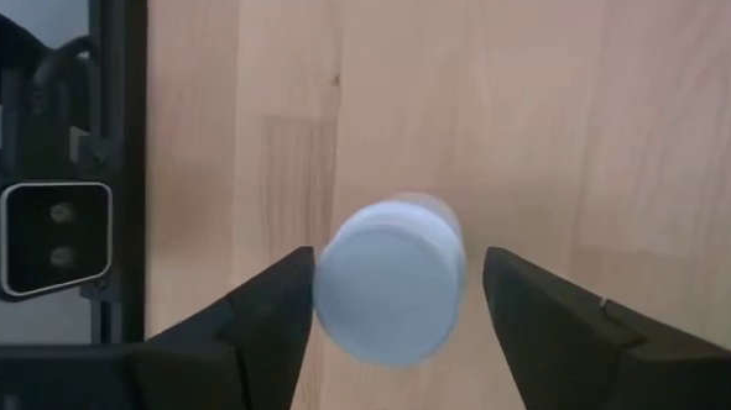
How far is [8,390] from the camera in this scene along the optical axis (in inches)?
1.39

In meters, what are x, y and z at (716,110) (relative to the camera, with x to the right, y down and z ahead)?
(0.117, -0.031, 0.135)

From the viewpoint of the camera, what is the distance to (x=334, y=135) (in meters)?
0.16

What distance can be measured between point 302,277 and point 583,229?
107 millimetres

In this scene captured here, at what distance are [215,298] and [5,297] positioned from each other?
0.246 ft

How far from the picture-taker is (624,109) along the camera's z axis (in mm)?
141

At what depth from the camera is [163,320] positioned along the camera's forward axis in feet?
0.62

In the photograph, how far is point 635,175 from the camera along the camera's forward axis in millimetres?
141

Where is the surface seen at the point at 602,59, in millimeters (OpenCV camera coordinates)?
(83, -51, 141)

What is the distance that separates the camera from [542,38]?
0.473ft

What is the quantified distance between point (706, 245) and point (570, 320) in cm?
10.9

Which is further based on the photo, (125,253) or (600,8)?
(125,253)

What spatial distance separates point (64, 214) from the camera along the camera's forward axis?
16.0 centimetres

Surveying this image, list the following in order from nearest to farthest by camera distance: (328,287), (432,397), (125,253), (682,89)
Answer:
(328,287) < (682,89) < (432,397) < (125,253)

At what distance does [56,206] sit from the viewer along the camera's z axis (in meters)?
0.16

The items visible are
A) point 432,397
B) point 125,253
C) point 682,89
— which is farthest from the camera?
point 125,253

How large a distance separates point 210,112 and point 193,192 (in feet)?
0.12

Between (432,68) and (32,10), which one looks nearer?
(432,68)

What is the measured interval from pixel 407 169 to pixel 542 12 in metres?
0.07

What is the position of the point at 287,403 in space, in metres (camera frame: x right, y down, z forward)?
(-0.018, 0.046, 0.092)

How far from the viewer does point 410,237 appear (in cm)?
9.1

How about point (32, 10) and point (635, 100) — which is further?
point (32, 10)

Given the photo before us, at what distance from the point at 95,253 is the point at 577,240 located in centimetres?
19.9
